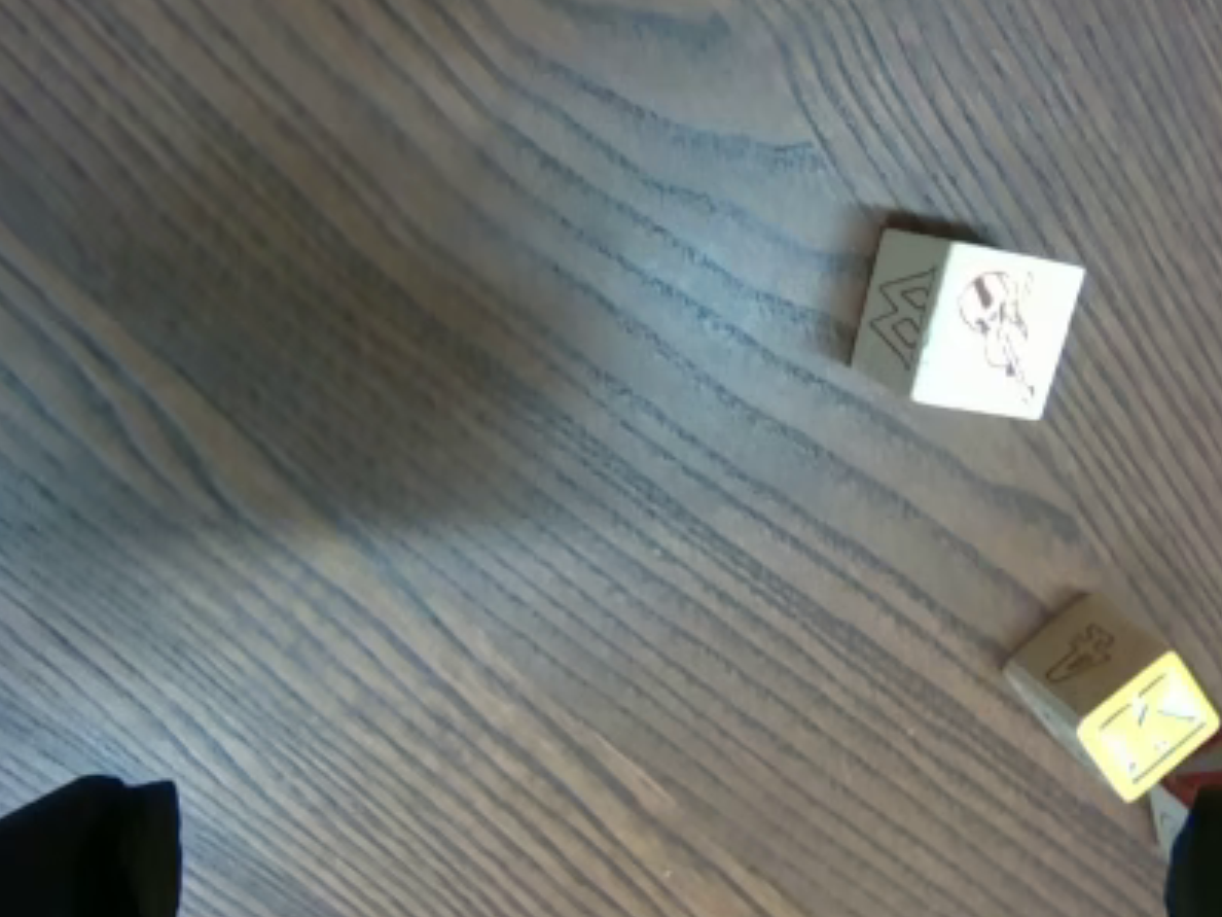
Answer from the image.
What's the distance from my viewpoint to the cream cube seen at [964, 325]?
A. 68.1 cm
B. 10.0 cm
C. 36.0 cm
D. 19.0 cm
D.
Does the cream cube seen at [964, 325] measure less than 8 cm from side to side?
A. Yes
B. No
A.
